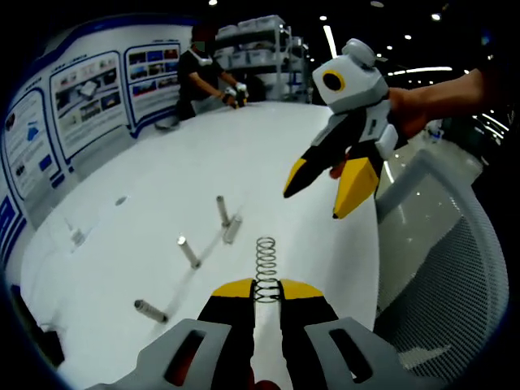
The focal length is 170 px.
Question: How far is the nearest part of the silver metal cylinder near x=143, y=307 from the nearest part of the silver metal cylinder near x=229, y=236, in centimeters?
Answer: About 14.3 centimetres.

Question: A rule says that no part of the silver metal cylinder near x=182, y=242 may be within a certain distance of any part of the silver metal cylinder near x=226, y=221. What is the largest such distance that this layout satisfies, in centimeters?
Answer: About 7.6 centimetres.

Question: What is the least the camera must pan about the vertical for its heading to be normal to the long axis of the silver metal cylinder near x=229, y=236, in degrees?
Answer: About 73 degrees.

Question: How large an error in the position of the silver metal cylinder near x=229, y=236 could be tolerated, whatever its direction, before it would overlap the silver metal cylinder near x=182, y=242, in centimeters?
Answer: About 5.3 centimetres.

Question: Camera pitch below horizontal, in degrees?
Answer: About 37 degrees.

